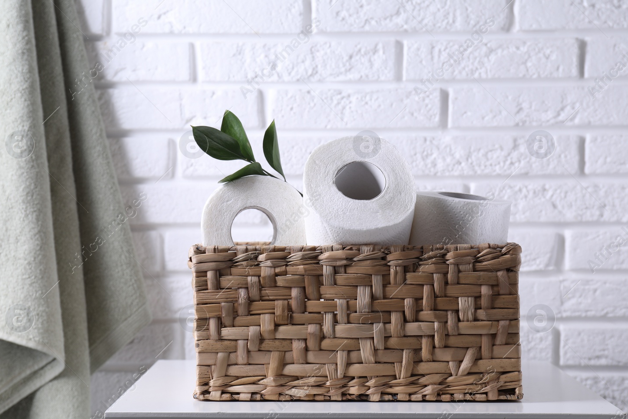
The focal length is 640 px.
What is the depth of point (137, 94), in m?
0.895
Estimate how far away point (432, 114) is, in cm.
88.5
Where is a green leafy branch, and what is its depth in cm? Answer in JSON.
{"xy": [238, 147], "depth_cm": 68.7}
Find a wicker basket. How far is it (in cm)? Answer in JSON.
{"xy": [355, 321], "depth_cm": 61.3}
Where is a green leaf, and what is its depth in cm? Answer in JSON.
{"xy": [272, 148], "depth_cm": 70.3}
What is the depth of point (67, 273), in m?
0.773
